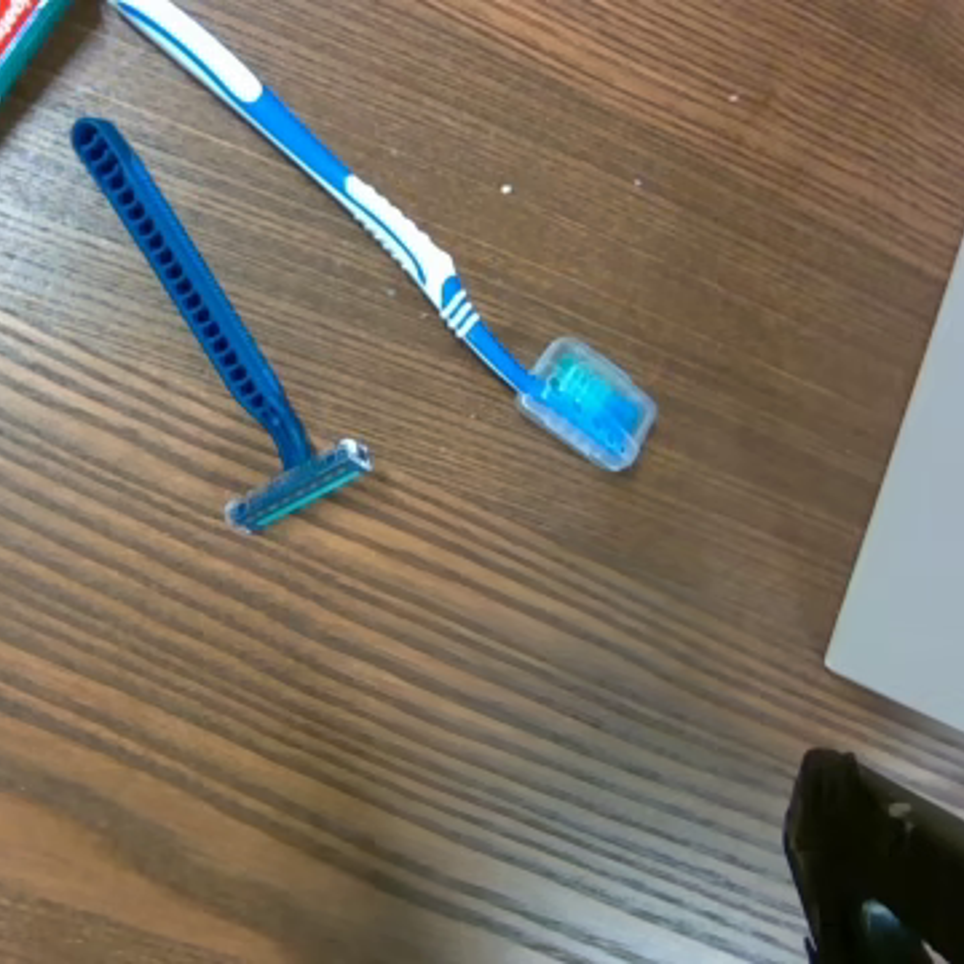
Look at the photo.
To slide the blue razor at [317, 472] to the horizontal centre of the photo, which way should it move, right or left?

Right.

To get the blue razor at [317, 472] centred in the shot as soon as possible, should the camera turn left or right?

Left.

